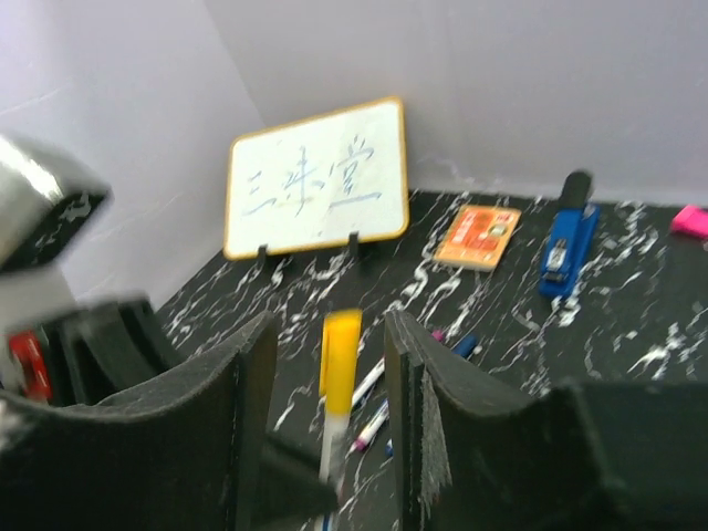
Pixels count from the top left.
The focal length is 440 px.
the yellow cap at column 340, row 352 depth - 16.9cm
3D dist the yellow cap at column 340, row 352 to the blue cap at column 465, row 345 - 28.9cm
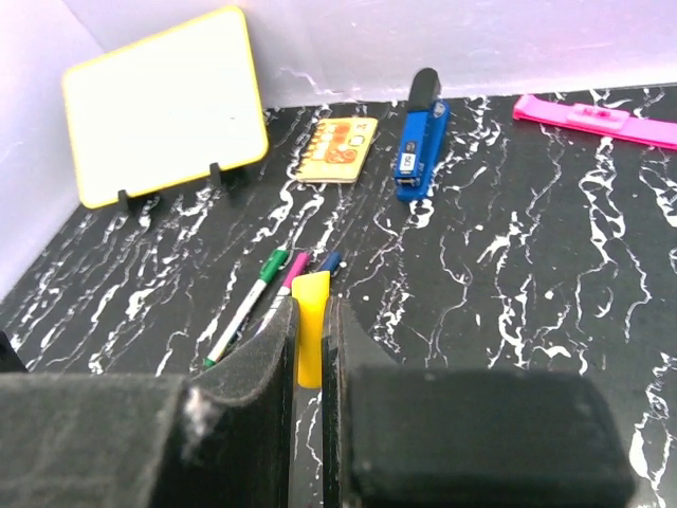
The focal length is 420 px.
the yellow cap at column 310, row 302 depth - 14.0cm
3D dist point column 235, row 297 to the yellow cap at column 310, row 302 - 32.1cm
